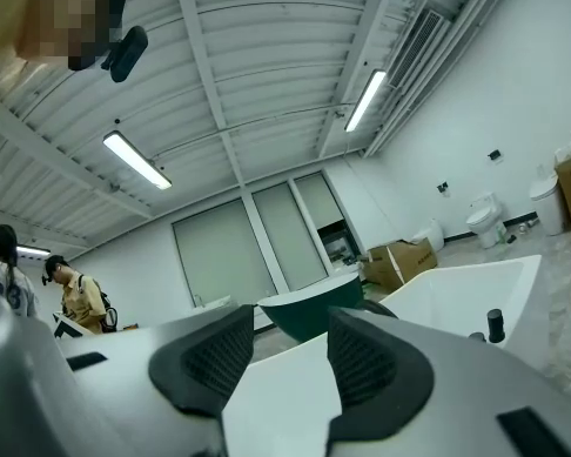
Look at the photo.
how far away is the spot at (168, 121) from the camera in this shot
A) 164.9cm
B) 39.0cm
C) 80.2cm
A) 164.9cm
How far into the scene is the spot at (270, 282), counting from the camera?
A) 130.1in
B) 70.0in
A) 130.1in
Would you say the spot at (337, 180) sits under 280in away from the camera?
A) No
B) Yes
B) Yes
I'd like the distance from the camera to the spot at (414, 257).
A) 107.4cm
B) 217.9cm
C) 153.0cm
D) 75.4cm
B) 217.9cm
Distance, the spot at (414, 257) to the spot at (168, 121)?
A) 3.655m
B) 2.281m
A) 3.655m
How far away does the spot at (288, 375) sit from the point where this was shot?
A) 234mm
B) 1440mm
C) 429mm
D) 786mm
D) 786mm
